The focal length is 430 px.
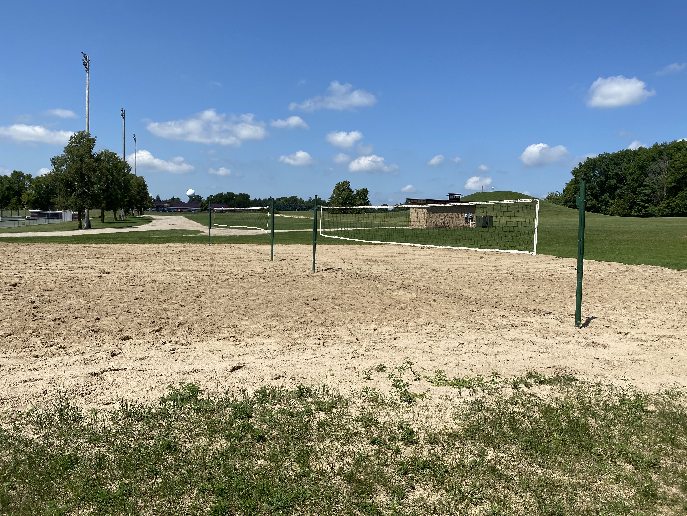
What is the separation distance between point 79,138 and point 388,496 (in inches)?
1556

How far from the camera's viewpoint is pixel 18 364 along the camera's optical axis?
4.53 metres

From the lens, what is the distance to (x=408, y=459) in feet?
9.27

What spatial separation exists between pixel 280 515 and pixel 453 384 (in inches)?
91.3

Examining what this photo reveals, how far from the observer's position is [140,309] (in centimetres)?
686

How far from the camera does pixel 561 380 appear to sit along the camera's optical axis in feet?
13.7

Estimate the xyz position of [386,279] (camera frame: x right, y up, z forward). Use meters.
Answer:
(1.04, -0.53, 10.33)

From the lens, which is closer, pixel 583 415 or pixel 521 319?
pixel 583 415

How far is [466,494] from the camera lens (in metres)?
2.47

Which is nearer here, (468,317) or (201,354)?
(201,354)

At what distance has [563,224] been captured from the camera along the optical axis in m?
39.1

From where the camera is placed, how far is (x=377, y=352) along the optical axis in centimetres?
516

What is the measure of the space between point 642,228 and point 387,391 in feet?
106

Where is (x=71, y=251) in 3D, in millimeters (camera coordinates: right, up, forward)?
(-9759, 217, 15289)

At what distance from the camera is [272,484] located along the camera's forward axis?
8.29 ft

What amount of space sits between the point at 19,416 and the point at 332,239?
22279 mm

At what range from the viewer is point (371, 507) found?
236 centimetres

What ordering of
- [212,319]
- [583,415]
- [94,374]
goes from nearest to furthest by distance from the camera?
[583,415]
[94,374]
[212,319]

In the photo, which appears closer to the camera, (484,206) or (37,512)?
(37,512)

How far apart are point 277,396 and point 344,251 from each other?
47.2 ft

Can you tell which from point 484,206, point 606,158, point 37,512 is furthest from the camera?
point 606,158

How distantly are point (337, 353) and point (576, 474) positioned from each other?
2874mm

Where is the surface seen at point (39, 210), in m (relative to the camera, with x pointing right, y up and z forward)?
(-53.43, 8.37, 74.94)
